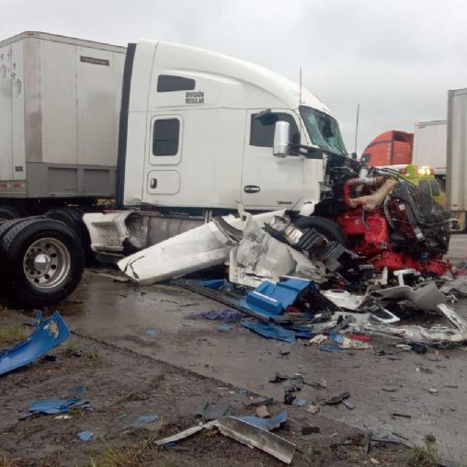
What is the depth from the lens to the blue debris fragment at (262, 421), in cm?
368.8
